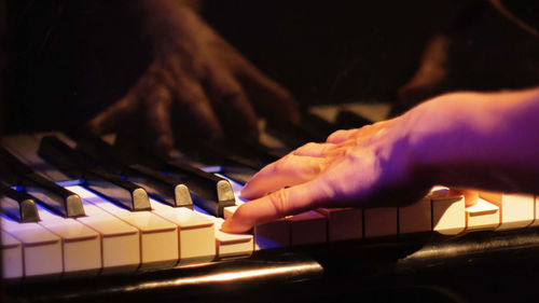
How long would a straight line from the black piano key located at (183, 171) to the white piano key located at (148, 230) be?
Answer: 11.4 cm
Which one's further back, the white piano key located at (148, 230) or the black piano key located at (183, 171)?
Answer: The black piano key
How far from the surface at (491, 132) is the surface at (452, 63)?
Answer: 27.0 cm
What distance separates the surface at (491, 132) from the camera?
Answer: 60.4 cm
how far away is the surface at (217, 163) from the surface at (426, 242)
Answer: 16.5 cm
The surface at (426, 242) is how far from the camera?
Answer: 71.8 cm
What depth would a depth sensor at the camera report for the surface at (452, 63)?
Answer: 86.6 cm
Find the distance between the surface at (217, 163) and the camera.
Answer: 79.5 cm
